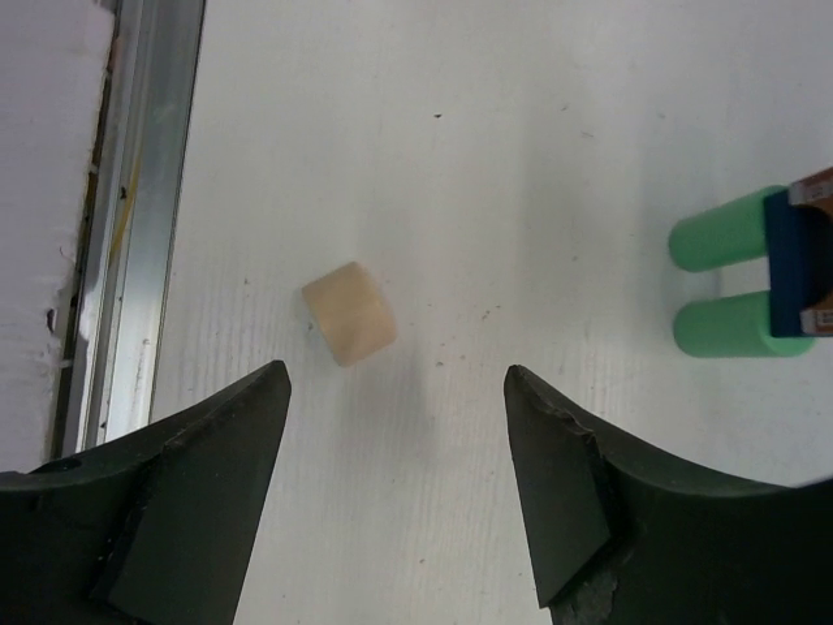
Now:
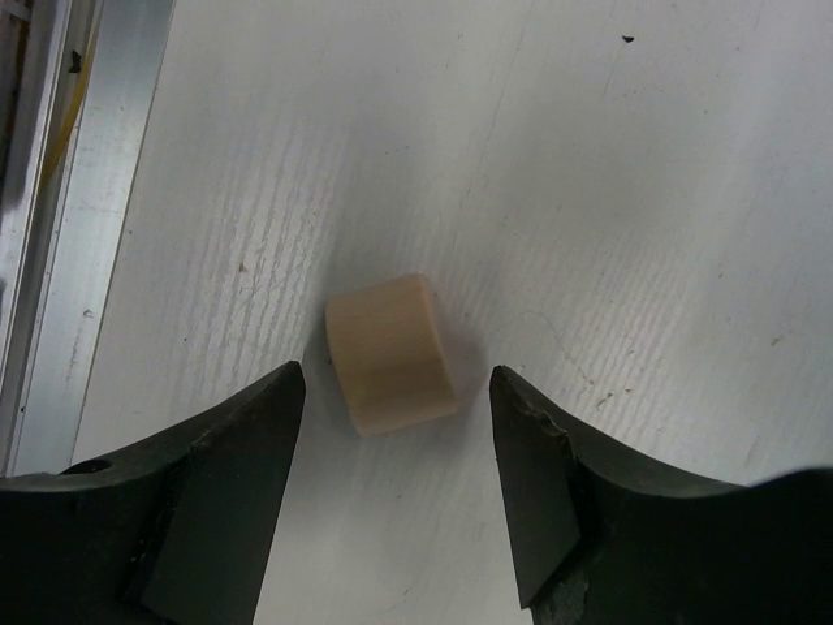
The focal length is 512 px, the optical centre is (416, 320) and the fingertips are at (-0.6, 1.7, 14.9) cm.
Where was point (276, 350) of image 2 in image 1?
[275, 328]
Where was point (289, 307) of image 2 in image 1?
[279, 299]
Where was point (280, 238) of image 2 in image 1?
[267, 258]
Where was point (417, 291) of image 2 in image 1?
[356, 271]
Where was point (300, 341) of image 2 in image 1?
[289, 319]
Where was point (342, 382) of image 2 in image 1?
[324, 336]
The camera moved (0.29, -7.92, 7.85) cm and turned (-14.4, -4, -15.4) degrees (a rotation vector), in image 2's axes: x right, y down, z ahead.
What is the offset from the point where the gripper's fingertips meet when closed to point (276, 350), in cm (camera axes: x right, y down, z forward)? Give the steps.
In image 1: (275, 328)
Lens distortion: small
With the camera's turn undone = (275, 328) rotated by (14.4, 4, 15.4) degrees = (329, 165)
Parallax in y = 165 − 350 = -185 px
Pixels from centre = 165 − 320 = -155 px
Depth = (focal length × move down − pixels from centre × move ahead) / parallax = (512 × (-7.92) − (-155) × 7.85) / (-185) = (-4055.04 − (-1216.75)) / (-185) = -2838.29 / (-185) = 15.3 cm
Right of the camera = (x − centre x) × depth / focal length = (276 − 416) × 15.3 / 512 = -4.2 cm
Down from the camera = (y − centre y) × depth / focal length = (350 − 320) × 15.3 / 512 = 0.9 cm
Offset = (right, down, depth) − fingertips = (-4.2, 0.9, 15.3) − (-0.6, 1.7, 14.9) = (-3.6, -0.8, 0.4) cm
Between the fingers? maybe
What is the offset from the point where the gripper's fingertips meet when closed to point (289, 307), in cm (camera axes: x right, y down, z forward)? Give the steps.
In image 1: (279, 299)
Lens distortion: small
With the camera's turn undone = (279, 299) rotated by (14.4, 4, 15.4) degrees = (339, 136)
Parallax in y = 136 − 307 = -171 px
Pixels from centre = 136 − 320 = -184 px
Depth = (focal length × move down − pixels from centre × move ahead) / parallax = (512 × (-7.92) − (-184) × 7.85) / (-171) = (-4055.04 − (-1444.4)) / (-171) = -2610.64 / (-171) = 15.3 cm
Right of the camera = (x − centre x) × depth / focal length = (289 − 416) × 15.3 / 512 = -3.8 cm
Down from the camera = (y − centre y) × depth / focal length = (307 − 320) × 15.3 / 512 = -0.4 cm
Offset = (right, down, depth) − fingertips = (-3.8, -0.4, 15.3) − (-0.6, 1.7, 14.9) = (-3.2, -2.1, 0.4) cm
Between the fingers? no
